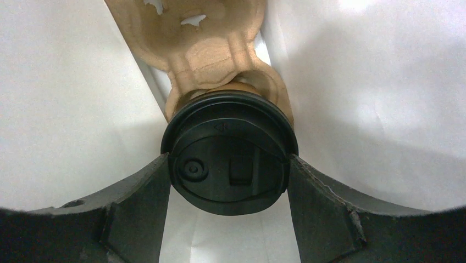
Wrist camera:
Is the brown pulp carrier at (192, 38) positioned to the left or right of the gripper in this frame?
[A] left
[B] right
A
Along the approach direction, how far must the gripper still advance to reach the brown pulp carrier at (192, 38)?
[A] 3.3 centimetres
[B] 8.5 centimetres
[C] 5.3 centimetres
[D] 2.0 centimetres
B
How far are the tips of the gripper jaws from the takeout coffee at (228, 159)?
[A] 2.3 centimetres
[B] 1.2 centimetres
B
